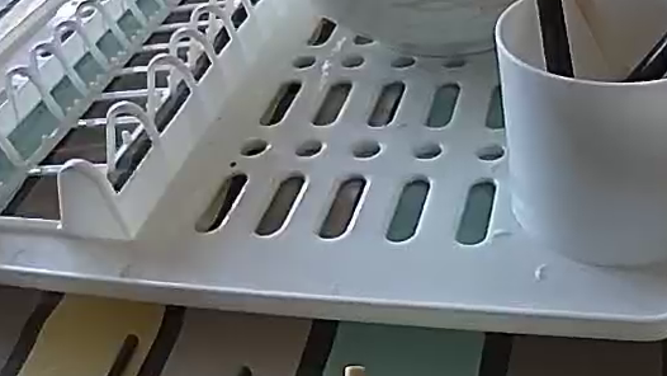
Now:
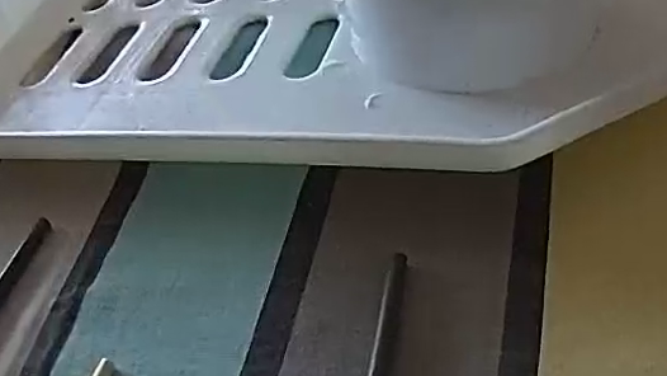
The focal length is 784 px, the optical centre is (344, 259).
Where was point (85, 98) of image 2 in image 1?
[268, 252]
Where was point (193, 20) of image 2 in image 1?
[357, 176]
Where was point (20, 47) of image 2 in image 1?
[186, 190]
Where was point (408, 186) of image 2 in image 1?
[572, 346]
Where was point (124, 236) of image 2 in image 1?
out of view
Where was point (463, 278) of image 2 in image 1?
out of view
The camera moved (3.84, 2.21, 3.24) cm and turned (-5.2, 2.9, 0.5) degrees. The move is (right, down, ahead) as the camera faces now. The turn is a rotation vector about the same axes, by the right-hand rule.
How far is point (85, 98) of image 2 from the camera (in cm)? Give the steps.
In image 1: (268, 252)
Lens distortion: too large to triangulate
Estimated depth ≈ 21.6 cm
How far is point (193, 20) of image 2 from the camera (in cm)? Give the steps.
In image 1: (357, 176)
Lens distortion: too large to triangulate
Estimated depth ≈ 24.2 cm
